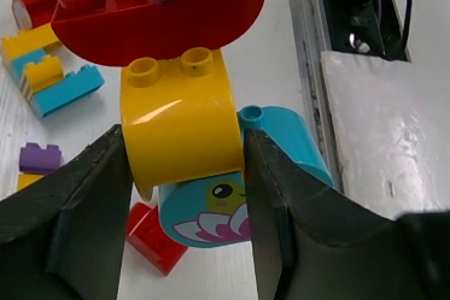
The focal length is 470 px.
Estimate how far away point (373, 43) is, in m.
0.61
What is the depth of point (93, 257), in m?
0.09
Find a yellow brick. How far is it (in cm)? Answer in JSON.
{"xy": [47, 72], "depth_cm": 41.1}
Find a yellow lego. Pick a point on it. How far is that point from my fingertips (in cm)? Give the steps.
Where the fingertips would meet: at (186, 136), depth ≈ 14.9 cm
Yellow lego: at (179, 113), depth ≈ 13.0 cm
Ahead = object depth - fingertip depth = 13.0 - 14.9 = -1.9 cm
Right of the fingertips ≈ -0.1 cm
Down from the fingertips ≈ -0.8 cm
Total distance = √(ahead² + right² + down²) = √((-1.9)² + (-0.1)² + (-0.8)²) = 2.1 cm
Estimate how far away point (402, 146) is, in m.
0.55
